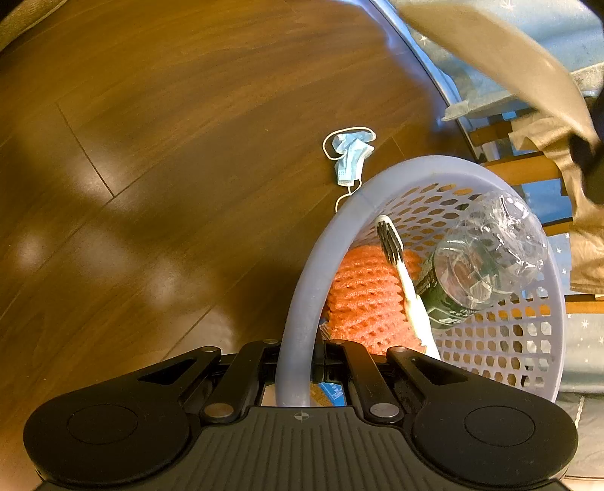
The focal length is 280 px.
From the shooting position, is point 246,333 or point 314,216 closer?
point 246,333

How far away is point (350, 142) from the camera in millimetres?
346

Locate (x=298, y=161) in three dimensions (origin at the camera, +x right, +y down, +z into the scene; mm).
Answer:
(-5, -125, 331)

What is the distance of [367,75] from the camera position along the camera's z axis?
435 millimetres

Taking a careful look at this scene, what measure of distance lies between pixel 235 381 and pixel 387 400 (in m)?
0.040

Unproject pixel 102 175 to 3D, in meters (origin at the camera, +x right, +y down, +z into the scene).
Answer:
(-0.187, -0.082, 0.208)

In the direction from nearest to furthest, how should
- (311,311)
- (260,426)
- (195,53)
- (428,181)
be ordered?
1. (260,426)
2. (311,311)
3. (428,181)
4. (195,53)

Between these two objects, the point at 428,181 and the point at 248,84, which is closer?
the point at 428,181

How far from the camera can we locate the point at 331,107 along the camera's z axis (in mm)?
373

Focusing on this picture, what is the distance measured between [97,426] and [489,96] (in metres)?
0.620

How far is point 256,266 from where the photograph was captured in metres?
0.291

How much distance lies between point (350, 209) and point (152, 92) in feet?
0.902

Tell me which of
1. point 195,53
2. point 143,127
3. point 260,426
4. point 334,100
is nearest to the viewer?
point 260,426

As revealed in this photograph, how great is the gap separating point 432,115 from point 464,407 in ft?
2.289

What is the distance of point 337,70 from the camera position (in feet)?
1.280

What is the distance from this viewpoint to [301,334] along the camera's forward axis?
3.60 inches

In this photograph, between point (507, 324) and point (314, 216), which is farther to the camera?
point (314, 216)

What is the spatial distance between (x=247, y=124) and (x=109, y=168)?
162 millimetres

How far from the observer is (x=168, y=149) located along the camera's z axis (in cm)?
24.5

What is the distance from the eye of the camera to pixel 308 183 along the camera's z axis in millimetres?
337

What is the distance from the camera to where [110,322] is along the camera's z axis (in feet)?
0.676

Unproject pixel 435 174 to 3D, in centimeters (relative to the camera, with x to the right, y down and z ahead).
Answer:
(6.4, -4.2, 12.0)

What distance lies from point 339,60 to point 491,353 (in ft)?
1.593
